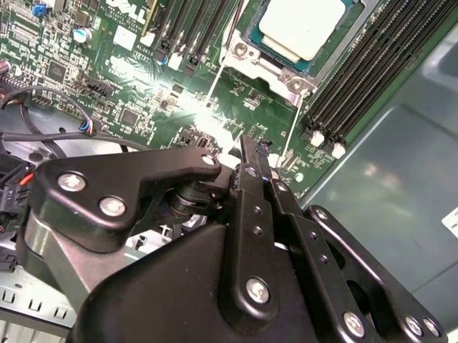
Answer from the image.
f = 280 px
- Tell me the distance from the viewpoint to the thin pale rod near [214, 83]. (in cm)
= 20.6
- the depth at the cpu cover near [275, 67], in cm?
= 19.3
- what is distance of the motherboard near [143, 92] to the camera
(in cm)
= 21.0
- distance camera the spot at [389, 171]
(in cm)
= 18.2
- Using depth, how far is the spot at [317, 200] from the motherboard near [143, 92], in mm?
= 165
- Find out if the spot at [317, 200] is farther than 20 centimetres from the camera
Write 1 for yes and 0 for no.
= 1
